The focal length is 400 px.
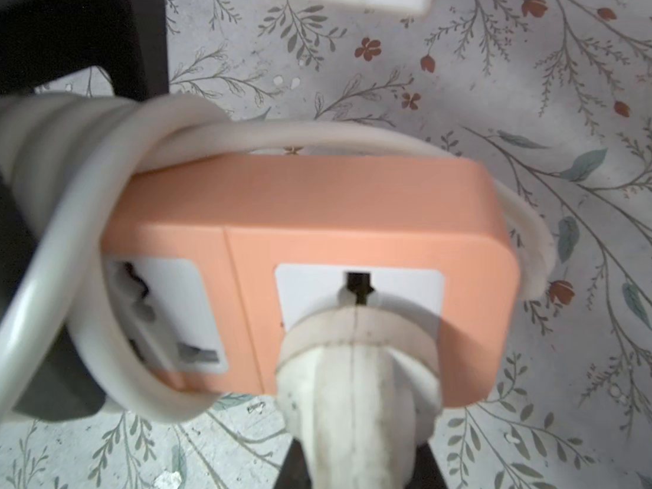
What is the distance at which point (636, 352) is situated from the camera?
17.4 cm

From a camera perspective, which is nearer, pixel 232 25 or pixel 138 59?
pixel 138 59

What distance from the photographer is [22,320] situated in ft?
0.227

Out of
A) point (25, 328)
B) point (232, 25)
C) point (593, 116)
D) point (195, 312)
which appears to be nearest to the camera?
point (25, 328)

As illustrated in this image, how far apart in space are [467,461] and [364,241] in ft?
0.490

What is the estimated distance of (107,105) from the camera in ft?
0.279

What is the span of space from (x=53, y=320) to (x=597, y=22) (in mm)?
293

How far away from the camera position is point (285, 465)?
8.3 cm

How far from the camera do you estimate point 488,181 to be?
0.085m

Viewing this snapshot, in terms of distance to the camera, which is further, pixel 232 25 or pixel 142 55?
pixel 232 25

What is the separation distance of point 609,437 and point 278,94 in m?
0.246

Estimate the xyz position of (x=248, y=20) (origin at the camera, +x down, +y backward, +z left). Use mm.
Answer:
(-145, -274, 52)

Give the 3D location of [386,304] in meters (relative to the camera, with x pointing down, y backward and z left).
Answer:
(0.012, -0.083, -0.013)

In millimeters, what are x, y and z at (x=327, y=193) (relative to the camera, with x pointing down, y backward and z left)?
(-10, -84, -1)

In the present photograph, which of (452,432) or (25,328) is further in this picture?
(452,432)

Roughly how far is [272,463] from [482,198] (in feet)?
0.552

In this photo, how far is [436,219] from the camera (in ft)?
0.247

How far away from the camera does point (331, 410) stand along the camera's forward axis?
0.072 meters

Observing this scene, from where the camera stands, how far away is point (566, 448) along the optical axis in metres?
0.171

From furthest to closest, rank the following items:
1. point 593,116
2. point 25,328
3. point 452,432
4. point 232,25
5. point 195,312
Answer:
point 232,25 > point 593,116 > point 452,432 > point 195,312 > point 25,328

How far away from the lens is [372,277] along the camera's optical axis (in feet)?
0.261

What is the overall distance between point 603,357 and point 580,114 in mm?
123

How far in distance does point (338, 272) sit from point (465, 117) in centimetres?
18.0
